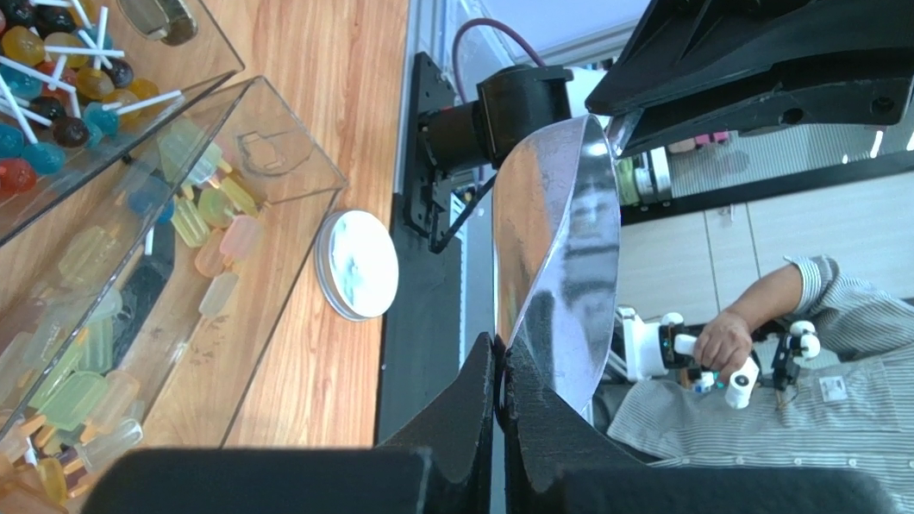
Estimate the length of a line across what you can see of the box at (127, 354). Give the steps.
Real span ≈ 21.3 cm
Edges: (4, 513), (304, 129)
Span in pixels = sqrt((304 - 4)^2 + (513 - 129)^2) = 487 px
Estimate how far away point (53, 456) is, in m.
0.220
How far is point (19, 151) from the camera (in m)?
0.230
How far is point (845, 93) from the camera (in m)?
0.221
